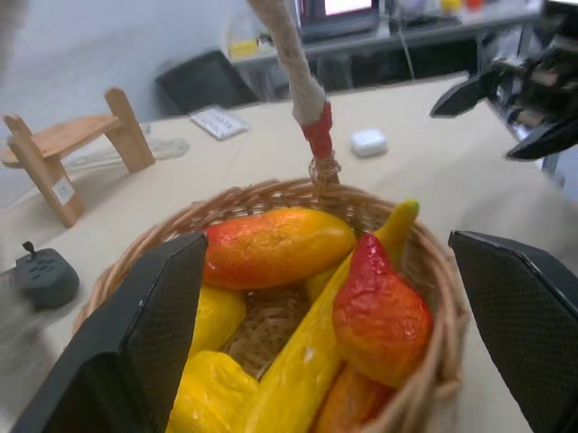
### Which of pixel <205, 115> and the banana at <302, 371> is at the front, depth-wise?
The banana at <302, 371>.

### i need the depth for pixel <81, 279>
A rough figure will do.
About 42 cm.

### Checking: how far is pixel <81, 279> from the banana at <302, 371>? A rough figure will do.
About 35 cm.

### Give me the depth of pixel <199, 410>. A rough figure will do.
About 18 cm.

